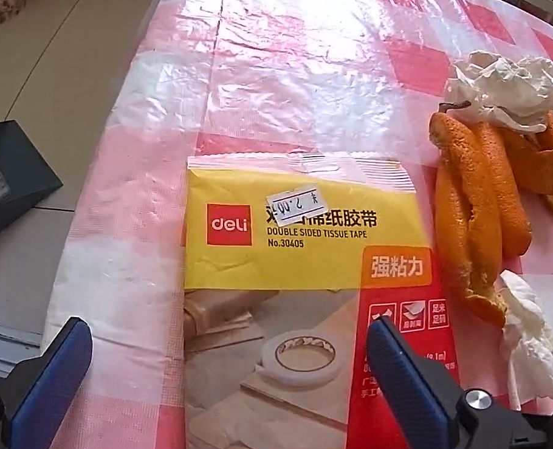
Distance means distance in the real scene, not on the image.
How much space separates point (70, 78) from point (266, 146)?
0.778 m

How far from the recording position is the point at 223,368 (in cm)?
10.4

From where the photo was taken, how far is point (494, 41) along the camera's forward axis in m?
0.266

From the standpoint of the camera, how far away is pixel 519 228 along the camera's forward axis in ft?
0.474

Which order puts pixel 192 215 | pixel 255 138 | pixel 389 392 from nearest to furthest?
pixel 389 392
pixel 192 215
pixel 255 138

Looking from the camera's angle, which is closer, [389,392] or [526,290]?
[389,392]

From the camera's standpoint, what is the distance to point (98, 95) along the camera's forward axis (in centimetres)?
70.3

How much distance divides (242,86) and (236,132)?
0.032 m

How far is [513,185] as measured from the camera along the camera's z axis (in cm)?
15.6

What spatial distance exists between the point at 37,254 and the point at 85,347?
549mm

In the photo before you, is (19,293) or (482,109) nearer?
(482,109)

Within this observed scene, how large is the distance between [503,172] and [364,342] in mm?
111

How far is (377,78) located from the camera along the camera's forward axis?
0.659ft

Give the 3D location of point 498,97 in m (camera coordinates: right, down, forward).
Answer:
(0.129, -0.070, 0.177)

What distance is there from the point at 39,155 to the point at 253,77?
613mm

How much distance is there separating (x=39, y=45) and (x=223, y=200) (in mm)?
981

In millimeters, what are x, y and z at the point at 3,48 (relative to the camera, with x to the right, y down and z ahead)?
(-730, -491, 741)

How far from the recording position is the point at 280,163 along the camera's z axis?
0.504 ft

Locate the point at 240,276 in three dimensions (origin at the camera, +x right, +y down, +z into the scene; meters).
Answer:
(-0.011, 0.016, 0.117)

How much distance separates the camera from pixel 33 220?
559mm

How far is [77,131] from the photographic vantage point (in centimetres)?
65.4

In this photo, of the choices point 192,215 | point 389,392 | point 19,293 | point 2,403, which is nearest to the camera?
point 2,403
